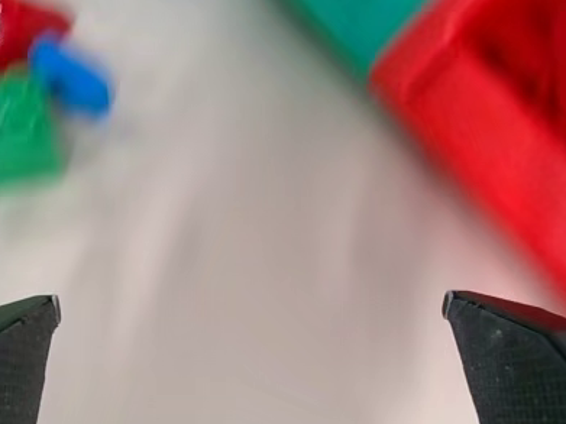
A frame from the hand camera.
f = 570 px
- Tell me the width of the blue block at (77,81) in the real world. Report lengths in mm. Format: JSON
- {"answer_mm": 17}
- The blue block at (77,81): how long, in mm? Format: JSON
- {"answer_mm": 33}
